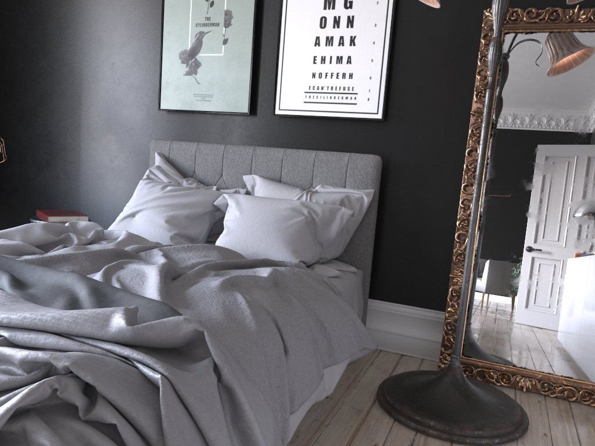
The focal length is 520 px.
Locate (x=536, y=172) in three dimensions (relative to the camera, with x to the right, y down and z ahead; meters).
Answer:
(1.37, -0.35, 2.96)

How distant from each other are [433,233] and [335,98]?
1.10 metres

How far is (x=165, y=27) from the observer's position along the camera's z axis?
152 inches

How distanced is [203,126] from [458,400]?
8.47 feet

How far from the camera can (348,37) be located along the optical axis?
11.0 feet

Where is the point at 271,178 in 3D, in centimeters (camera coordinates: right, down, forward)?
(-18, -37, 352)

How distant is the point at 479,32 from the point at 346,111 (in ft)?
3.02

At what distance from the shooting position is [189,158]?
3.76m

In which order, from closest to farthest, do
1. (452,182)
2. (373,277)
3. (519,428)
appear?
(519,428), (452,182), (373,277)

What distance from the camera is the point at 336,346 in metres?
2.31

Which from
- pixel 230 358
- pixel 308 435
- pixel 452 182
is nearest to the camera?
pixel 230 358

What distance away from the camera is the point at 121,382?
124cm

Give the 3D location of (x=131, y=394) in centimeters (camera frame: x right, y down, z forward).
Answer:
(-40, 39, 123)

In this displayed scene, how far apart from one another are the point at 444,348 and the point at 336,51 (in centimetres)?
202

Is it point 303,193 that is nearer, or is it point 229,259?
point 229,259

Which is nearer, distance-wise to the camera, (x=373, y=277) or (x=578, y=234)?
(x=578, y=234)

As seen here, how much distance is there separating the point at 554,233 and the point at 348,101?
1493 mm

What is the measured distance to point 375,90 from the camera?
332 centimetres

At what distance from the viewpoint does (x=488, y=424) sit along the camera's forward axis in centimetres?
244

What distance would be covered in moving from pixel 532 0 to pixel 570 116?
2.35 ft

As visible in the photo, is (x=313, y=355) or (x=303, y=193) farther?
(x=303, y=193)

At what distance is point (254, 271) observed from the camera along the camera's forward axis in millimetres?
2444

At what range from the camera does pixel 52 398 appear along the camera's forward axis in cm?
120
